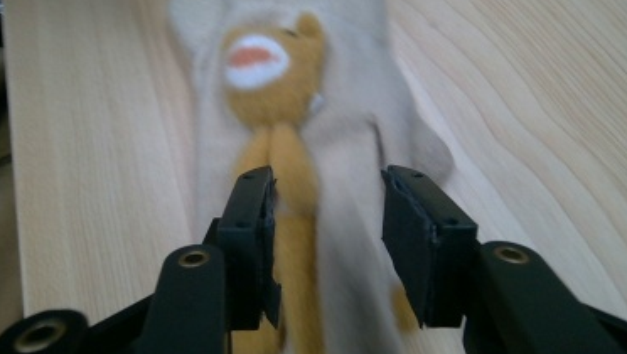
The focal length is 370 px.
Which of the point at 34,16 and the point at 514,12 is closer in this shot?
the point at 514,12

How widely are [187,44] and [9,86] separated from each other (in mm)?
112

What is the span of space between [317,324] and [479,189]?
0.100m

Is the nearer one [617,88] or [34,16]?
[617,88]

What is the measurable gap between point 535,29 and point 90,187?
0.785 ft

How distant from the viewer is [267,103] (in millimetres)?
135

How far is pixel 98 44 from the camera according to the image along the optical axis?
0.210 meters

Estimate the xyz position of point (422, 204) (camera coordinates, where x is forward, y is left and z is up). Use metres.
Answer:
(0.080, -0.023, -0.006)

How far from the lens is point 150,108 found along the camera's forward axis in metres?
0.191

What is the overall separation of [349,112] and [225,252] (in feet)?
0.256

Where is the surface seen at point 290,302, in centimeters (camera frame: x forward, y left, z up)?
(10.5, 0.7, -3.6)

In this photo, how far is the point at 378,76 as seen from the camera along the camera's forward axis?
0.471ft

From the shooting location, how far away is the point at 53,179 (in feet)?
0.593

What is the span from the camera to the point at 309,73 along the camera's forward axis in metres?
0.138

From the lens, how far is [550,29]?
18.9cm

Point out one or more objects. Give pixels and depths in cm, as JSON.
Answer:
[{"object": "glove", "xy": [354, 137], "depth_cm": 12.4}]

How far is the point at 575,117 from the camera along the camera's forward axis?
172 millimetres

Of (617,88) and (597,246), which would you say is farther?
(617,88)
